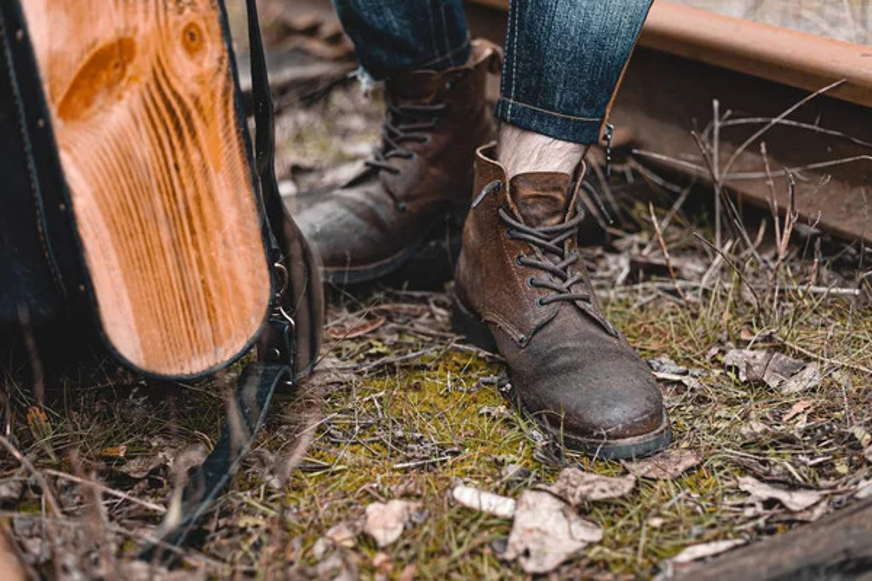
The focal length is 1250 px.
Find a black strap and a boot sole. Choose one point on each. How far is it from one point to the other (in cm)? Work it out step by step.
Black strap: pixel (224, 451), depth ≈ 100.3 cm
Boot sole: pixel (557, 435), depth ≈ 108.6 cm
Difference in the image plane ≈ 27.5 cm
Depth difference = 108.6 − 100.3 = 8.3 cm
Straight-line distance = √(difference in the image plane² + depth difference²) = √(27.5² + 8.3²) = 28.7 cm
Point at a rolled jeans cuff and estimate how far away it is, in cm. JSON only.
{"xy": [550, 122], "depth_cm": 112.7}
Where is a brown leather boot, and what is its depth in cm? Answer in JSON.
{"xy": [550, 317], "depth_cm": 113.2}
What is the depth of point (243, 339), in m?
1.03
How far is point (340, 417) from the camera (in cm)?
112.3
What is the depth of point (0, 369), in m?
1.10
